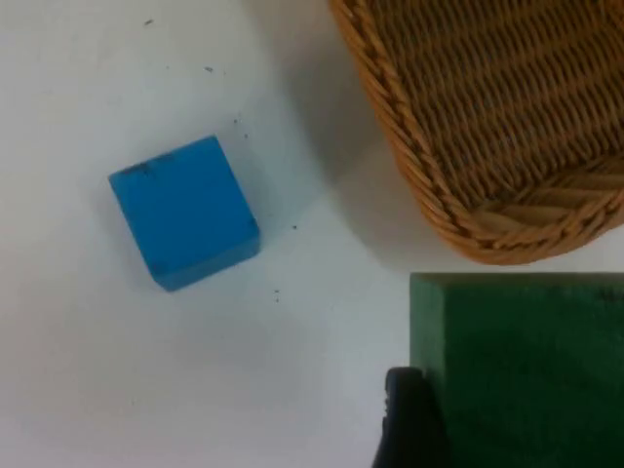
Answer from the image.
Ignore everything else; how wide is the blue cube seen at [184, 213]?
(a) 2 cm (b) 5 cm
b
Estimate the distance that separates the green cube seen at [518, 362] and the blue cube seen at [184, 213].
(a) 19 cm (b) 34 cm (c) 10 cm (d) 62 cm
a
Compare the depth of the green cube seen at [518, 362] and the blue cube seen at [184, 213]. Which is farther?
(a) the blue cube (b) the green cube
a
